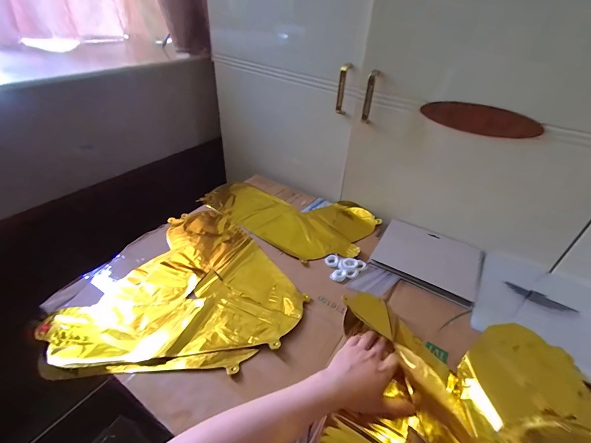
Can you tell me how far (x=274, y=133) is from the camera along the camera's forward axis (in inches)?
46.35

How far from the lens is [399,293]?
1.858ft

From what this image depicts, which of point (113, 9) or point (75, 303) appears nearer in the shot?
point (75, 303)

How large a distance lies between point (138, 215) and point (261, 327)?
0.841 metres

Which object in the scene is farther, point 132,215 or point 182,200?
point 182,200

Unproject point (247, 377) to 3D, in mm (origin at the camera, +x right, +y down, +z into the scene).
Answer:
(-67, 219, 424)

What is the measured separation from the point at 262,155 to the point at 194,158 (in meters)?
0.269

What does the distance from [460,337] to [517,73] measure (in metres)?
0.542

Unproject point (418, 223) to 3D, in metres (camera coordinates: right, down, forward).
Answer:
(0.289, 0.004, 0.712)

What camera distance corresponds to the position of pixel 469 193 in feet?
2.131

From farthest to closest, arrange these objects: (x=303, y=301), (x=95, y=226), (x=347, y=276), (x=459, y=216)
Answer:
(x=95, y=226), (x=459, y=216), (x=347, y=276), (x=303, y=301)

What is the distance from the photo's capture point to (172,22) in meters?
0.956

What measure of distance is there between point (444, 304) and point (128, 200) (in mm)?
1003

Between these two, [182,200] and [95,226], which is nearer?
[95,226]

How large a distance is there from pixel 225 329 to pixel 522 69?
76.0 centimetres

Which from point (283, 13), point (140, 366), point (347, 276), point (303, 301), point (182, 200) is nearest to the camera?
point (140, 366)

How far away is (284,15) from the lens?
1.633 metres

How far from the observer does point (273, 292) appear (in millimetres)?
547

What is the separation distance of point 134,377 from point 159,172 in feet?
2.720

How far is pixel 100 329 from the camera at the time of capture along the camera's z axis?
1.593ft

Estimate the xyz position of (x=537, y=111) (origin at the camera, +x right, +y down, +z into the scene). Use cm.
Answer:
(48.1, -21.9, 60.4)

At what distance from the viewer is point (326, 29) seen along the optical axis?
5.705 ft

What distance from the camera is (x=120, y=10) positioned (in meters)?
1.296
